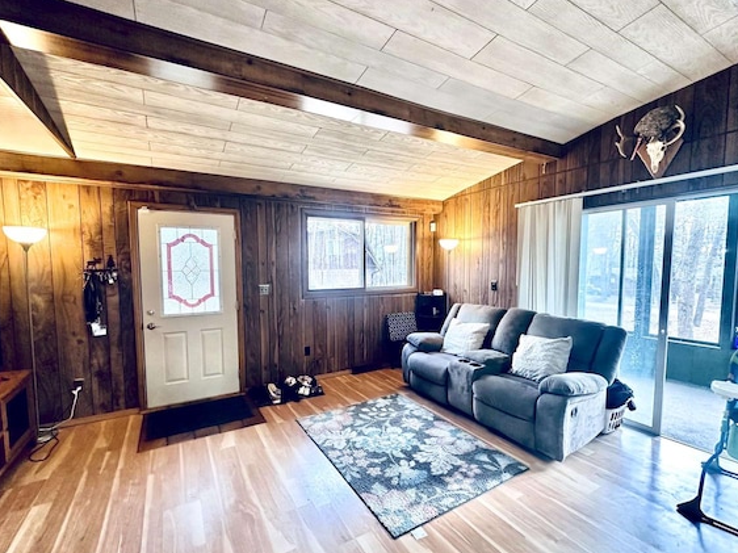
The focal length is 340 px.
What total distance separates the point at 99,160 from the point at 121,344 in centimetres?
172

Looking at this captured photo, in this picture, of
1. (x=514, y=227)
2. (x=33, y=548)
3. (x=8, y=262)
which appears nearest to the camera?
(x=33, y=548)

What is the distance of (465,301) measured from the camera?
479 cm

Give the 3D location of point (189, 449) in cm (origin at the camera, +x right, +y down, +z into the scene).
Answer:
(-144, 139, 263)

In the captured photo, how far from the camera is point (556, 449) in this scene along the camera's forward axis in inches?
97.8

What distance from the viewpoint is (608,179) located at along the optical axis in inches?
130

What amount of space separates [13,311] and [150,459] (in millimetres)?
1781

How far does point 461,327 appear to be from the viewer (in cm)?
382

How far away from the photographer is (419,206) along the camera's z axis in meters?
5.01

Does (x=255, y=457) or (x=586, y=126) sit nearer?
(x=255, y=457)

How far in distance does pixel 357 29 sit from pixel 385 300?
3.44m

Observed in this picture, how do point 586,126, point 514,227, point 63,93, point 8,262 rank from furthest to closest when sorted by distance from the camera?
point 514,227 > point 586,126 > point 8,262 > point 63,93

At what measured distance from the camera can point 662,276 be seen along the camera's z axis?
295 centimetres

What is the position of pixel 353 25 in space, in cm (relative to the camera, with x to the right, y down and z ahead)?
(-9, -131, 185)

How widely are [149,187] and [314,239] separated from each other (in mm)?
1845

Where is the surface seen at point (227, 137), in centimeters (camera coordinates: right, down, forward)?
(-118, -115, 284)

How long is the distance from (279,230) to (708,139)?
3.91 meters

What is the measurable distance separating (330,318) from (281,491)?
245 cm

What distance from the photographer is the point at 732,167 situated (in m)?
2.58

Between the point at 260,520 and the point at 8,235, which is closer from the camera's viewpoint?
the point at 260,520

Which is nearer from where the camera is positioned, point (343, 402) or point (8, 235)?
point (8, 235)

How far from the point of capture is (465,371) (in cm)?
315

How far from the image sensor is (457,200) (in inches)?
193
